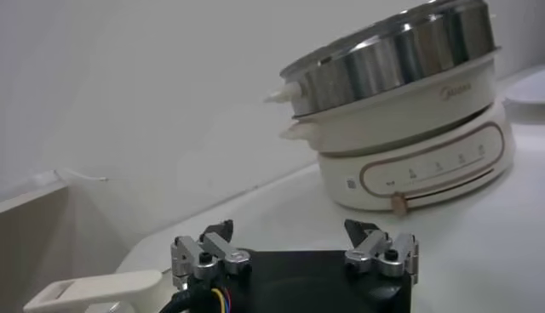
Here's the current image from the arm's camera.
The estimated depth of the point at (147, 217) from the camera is 73 centimeters.
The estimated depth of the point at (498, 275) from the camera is 23 centimeters.
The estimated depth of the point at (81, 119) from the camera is 66 centimeters.
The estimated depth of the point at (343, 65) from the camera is 32 centimeters.
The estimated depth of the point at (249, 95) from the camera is 71 centimeters.
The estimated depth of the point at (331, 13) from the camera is 71 centimeters.
